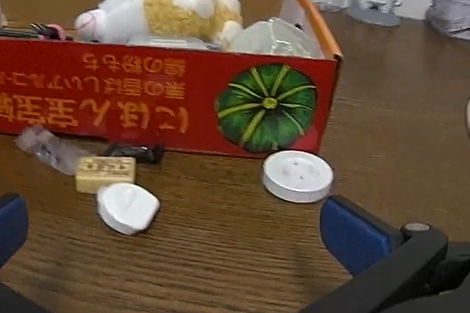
Would sliding the yellow block at x=107, y=175 a little rightward in the image bring it nearer to the round white disc? -> yes
Would moving the dark wrapped candy at x=134, y=154 leftward in the camera view bring it horizontally closer to the round white disc? -> no
If the camera had to dodge the dark wrapped candy at x=134, y=154, which way should it dodge, left or right? -> right
If the camera moved only as far as the white heart-ish cap at x=128, y=208 is away, would it still fall short of the plush toy? -> yes
Would the plush toy need a longer hook than the white heart-ish cap at x=128, y=208 to pull it in to the camera? -> yes
Suppose a half-photo thumbnail must include the part of the red cardboard box at x=101, y=104. Which half, right or left, should it show? -> left
